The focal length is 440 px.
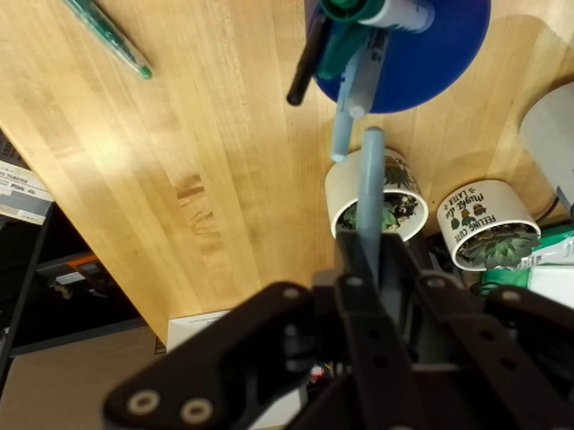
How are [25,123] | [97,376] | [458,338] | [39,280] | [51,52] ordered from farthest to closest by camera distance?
[39,280], [97,376], [25,123], [51,52], [458,338]

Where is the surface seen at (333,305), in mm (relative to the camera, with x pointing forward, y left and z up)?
(123, -13, -25)

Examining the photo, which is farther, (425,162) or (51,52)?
(425,162)

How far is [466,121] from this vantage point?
35.4 centimetres

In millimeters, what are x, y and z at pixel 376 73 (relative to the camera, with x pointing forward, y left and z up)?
(192, -40, 62)

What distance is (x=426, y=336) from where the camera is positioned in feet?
0.388

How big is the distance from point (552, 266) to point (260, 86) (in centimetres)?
39.2

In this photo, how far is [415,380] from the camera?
0.285ft

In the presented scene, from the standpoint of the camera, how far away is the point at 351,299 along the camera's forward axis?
0.117m

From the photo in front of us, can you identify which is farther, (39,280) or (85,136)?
(39,280)

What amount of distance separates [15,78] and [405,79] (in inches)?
10.06

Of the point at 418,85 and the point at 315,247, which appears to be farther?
the point at 315,247

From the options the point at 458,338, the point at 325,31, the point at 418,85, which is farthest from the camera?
the point at 418,85

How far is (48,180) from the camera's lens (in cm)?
36.9

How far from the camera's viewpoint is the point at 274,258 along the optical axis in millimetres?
484

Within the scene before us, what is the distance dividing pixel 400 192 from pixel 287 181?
0.105 metres

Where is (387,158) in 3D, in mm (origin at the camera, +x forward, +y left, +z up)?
(353, -81, 46)

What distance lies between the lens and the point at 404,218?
37.5 cm

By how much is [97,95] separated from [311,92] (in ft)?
0.502

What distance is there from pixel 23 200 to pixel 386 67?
128.7cm

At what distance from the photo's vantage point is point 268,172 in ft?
1.260

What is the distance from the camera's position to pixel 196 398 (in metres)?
0.084

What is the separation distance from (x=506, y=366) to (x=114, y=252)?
1.405ft
